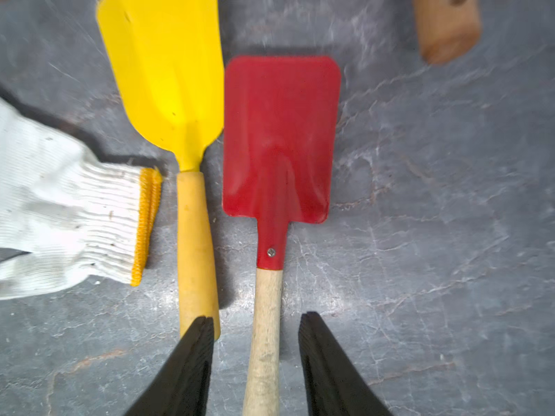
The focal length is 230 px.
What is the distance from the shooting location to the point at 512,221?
154 mm

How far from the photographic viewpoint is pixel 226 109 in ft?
0.460

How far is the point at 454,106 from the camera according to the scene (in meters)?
0.146

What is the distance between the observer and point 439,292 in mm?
162

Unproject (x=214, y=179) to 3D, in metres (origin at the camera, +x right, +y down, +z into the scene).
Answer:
(-0.045, -0.019, 0.161)

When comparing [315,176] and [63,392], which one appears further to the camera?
[63,392]

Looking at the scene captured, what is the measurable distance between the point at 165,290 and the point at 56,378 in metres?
0.137

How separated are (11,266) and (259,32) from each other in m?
0.254

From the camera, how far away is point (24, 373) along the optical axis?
0.193 meters

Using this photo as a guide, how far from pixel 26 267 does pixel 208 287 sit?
0.150m

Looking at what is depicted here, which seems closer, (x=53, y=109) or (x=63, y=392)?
(x=53, y=109)

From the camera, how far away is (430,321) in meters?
0.165

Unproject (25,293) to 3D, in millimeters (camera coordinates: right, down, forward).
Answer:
(-193, 61, 162)

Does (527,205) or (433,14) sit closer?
(433,14)

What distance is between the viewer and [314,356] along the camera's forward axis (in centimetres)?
7.8

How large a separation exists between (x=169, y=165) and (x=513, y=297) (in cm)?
23.7

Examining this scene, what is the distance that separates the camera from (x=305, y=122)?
5.50 inches

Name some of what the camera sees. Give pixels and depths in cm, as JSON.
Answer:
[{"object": "loose yellow shovel", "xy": [165, 71], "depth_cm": 14.3}]
